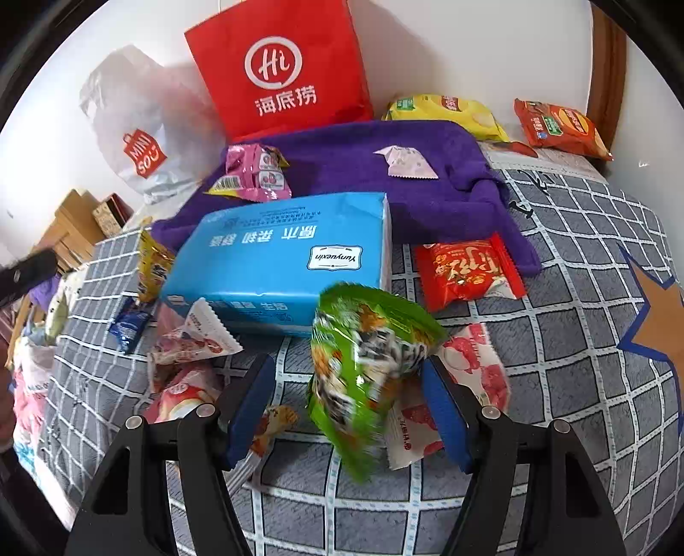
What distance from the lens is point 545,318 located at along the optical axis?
0.144m

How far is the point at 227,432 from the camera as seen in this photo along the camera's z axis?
6.4 cm

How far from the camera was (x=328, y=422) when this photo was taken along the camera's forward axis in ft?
0.317

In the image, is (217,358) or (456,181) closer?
(217,358)

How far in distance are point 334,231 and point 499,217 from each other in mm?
122

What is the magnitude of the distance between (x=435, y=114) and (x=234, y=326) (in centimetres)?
36.5

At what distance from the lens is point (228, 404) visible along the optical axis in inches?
2.92

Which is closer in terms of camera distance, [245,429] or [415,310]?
[245,429]

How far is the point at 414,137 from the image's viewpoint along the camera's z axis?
29.1cm

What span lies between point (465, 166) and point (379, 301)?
19.1 cm

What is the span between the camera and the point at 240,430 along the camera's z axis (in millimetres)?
69

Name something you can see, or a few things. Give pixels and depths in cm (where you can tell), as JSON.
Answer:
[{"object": "white plastic bag", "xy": [141, 128]}, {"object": "green snack packet", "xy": [368, 351], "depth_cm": 9.1}, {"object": "blue tissue pack", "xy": [278, 265], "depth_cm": 13.9}, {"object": "red packet", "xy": [466, 270], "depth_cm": 15.8}, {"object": "pink snack bag", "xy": [252, 175], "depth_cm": 24.6}, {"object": "red paper bag", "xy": [282, 64]}]

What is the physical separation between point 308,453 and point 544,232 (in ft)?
0.815

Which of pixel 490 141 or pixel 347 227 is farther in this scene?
pixel 490 141

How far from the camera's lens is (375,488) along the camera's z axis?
0.349 ft

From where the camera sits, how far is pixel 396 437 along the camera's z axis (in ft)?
0.354

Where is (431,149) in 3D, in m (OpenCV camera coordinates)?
(0.101, -0.173, 0.277)

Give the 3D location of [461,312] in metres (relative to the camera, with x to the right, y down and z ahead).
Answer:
(0.075, 0.014, 0.165)
